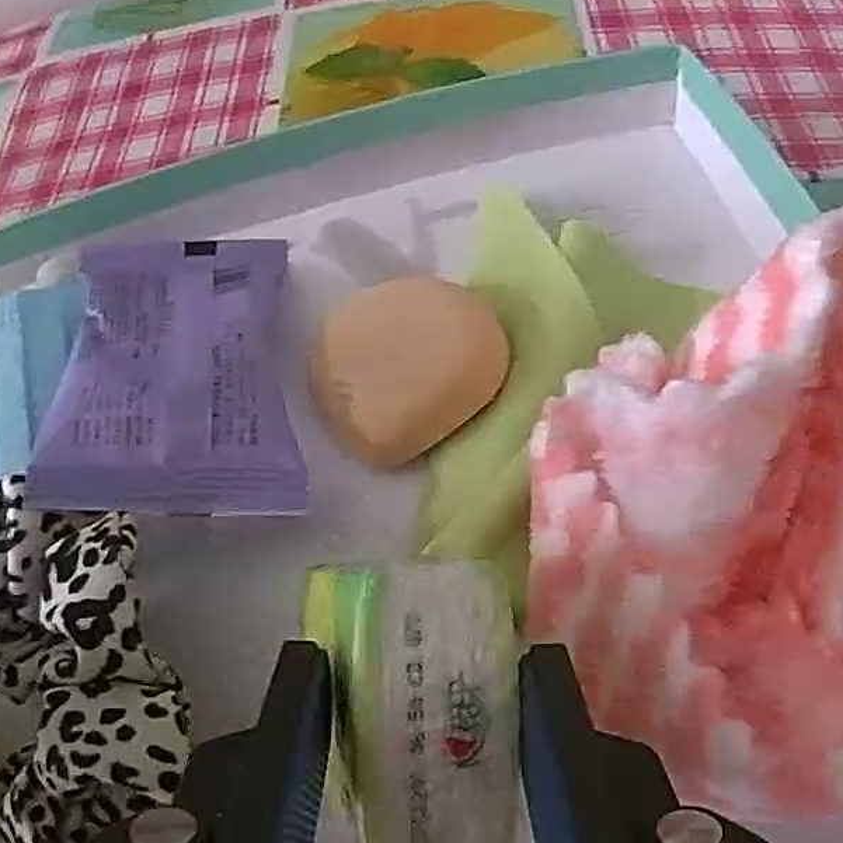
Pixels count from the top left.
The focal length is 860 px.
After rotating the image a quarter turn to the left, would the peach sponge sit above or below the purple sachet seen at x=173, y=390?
above
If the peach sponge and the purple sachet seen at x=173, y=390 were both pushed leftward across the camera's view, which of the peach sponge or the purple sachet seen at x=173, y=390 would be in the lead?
the purple sachet
